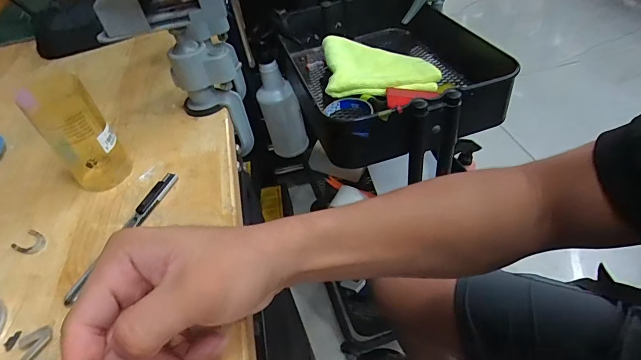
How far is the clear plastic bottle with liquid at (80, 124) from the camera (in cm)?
35.6
